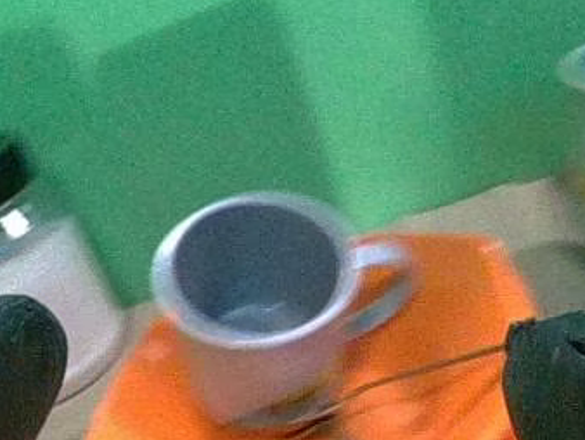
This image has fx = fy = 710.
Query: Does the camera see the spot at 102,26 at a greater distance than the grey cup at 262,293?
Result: yes
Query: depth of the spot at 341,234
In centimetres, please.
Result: 29.4cm
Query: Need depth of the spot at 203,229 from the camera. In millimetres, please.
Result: 310mm
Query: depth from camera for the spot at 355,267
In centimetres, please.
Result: 28.4cm
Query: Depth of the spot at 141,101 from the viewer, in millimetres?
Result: 444mm
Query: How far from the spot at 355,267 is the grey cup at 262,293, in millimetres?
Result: 68mm
